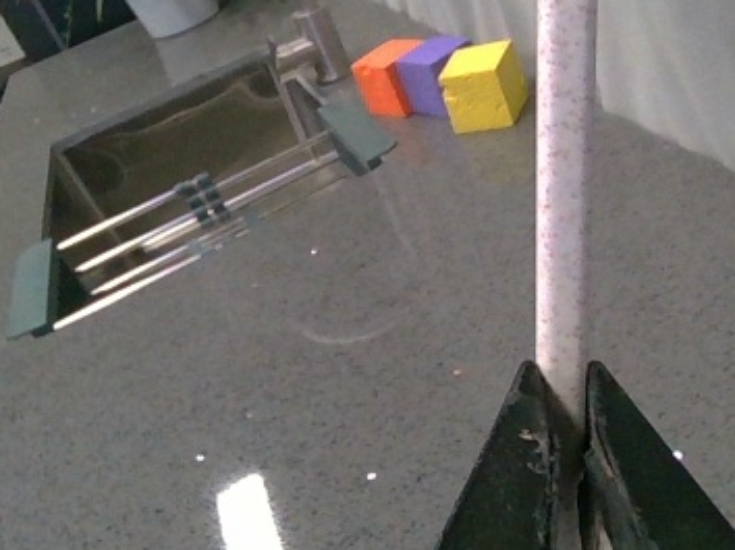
> Can I get the width of the yellow block, in cm? Just the number.
7.5
